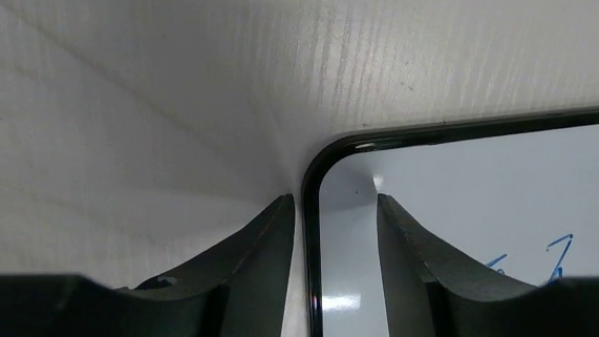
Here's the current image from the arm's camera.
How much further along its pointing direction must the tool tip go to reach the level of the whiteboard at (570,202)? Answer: 2.3 cm.
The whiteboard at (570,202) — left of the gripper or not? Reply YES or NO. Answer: NO.
